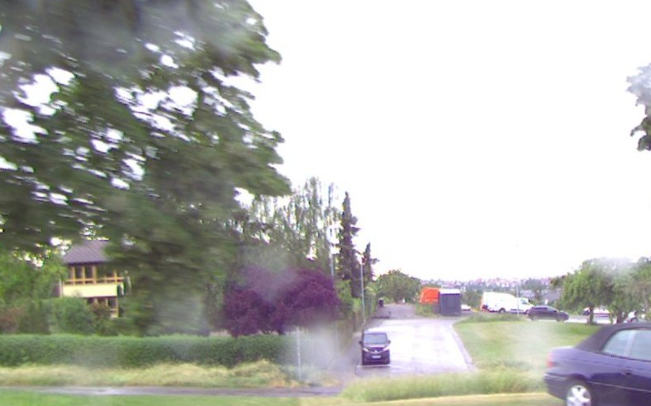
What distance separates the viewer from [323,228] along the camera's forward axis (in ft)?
185

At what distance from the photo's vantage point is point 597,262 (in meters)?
63.7

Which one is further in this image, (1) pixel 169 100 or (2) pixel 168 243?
(1) pixel 169 100

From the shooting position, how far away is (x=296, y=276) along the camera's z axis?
48062 millimetres

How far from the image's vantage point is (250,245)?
5466 centimetres

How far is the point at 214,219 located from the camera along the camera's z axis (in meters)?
9.33

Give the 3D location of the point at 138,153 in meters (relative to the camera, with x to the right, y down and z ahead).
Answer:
(-1.59, -0.39, 7.30)

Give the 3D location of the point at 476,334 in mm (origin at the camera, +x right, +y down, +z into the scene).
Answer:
(12227, 10191, 64414)

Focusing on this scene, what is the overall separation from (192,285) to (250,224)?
1778 inches

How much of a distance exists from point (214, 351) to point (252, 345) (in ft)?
7.02

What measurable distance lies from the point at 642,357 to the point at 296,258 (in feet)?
147

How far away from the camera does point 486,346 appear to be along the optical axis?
5379 cm

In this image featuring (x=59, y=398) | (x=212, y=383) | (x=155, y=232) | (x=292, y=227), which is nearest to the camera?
(x=155, y=232)

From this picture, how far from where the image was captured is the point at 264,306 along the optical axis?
154ft

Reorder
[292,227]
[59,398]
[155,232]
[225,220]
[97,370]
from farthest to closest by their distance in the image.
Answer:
1. [292,227]
2. [97,370]
3. [59,398]
4. [225,220]
5. [155,232]

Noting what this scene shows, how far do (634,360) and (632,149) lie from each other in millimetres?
4387

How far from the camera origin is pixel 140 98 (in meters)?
7.51

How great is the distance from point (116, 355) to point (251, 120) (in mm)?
39619

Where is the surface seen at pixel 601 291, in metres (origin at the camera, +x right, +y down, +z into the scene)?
(22.34, 6.82, 63.82)

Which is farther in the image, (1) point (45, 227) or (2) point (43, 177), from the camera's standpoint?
(2) point (43, 177)

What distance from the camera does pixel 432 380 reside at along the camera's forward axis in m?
22.6

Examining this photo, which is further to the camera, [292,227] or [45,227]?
[292,227]

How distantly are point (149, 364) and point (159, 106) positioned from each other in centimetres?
4055
